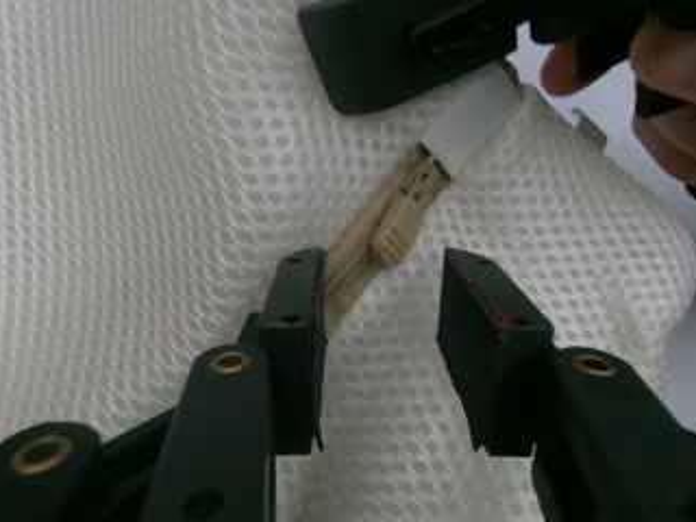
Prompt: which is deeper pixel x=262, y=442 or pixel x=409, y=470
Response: pixel x=409, y=470

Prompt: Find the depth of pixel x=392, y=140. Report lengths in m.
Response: 0.132

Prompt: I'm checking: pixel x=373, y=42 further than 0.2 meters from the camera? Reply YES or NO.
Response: NO

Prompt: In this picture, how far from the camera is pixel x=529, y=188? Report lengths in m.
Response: 0.139

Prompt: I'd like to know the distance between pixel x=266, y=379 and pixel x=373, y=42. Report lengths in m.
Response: 0.080

